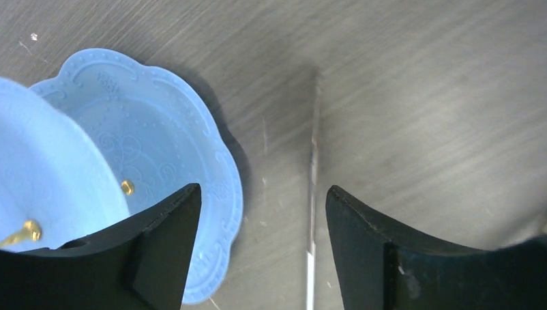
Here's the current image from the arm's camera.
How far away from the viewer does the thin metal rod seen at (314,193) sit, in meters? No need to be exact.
0.25 m
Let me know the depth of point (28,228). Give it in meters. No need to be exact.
0.19 m
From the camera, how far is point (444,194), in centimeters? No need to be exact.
23 cm
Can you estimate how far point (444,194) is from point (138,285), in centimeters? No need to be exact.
23 cm
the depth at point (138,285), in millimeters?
78 mm
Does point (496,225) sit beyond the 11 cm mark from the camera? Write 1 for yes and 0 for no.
1
